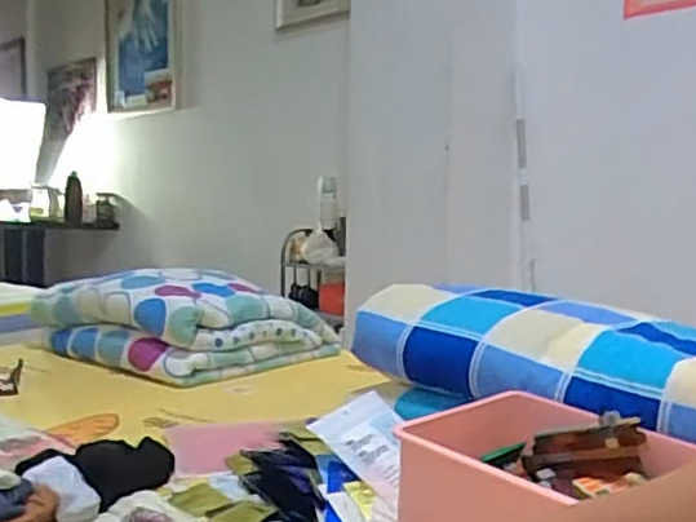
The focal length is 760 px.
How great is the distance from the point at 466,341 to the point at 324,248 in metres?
1.90

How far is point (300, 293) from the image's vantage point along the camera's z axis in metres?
2.96

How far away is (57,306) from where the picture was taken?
65.52 inches

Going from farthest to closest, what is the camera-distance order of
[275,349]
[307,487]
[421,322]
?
[275,349] → [421,322] → [307,487]

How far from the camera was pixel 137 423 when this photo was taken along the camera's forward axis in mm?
1204

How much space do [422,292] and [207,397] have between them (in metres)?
0.48

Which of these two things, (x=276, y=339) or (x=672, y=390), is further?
(x=276, y=339)

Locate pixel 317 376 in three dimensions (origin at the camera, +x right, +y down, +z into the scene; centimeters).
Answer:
(-6.6, 24.7, 162.0)

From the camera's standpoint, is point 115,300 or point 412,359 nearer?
point 412,359

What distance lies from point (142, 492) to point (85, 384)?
58.9cm

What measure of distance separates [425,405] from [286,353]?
2.080 ft

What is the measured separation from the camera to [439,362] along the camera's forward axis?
3.294 feet

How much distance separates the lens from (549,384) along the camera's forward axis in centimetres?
87.3

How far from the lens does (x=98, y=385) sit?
4.658 ft

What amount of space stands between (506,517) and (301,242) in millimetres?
2248

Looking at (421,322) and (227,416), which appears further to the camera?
(227,416)

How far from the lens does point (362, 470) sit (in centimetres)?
80.2

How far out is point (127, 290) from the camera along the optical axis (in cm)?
157.6

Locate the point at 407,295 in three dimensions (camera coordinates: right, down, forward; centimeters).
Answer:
(8.8, 5.0, 111.0)

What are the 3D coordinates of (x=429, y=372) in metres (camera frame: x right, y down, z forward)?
(0.110, 0.151, 1.020)

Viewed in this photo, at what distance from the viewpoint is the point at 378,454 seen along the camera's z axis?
0.82 metres

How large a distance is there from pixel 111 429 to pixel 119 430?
13 millimetres

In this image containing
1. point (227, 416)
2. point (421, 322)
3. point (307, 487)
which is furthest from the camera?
point (227, 416)
